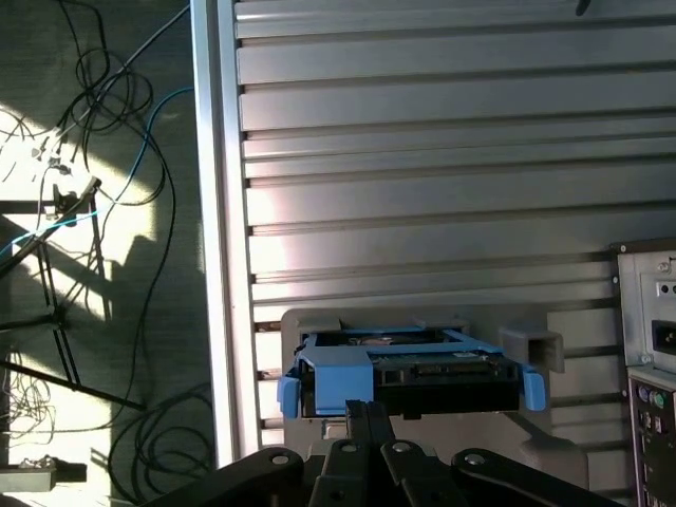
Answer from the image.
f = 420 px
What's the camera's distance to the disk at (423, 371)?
19.2 cm.

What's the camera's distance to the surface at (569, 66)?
35.5 cm.

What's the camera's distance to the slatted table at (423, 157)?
35.1 cm.

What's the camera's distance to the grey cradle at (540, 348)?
32.0 cm.

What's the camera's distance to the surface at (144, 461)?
117.2 cm.

